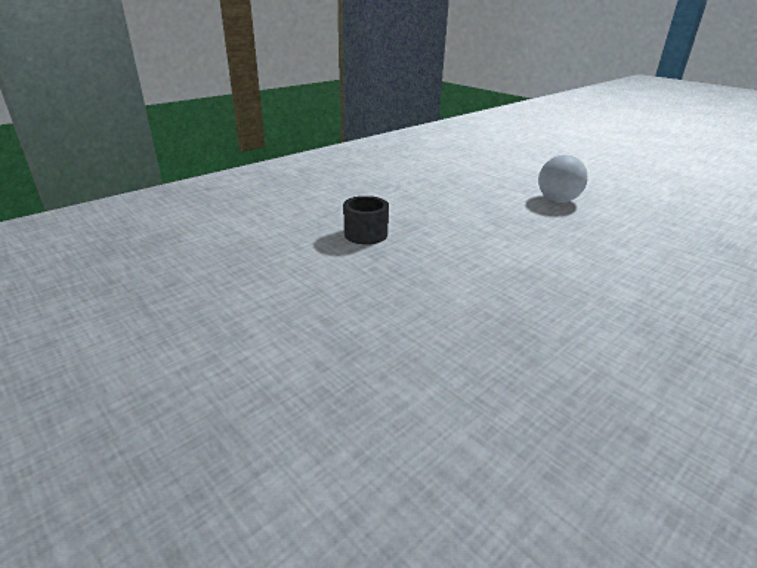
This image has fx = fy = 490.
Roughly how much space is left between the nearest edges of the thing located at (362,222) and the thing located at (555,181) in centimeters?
16 centimetres
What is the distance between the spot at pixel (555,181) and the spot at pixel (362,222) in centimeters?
19 centimetres
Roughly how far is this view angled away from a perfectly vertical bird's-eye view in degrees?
58 deg
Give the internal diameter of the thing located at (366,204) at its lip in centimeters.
3 centimetres
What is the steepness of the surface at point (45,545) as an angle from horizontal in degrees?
0 deg
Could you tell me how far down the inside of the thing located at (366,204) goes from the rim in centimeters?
2 centimetres
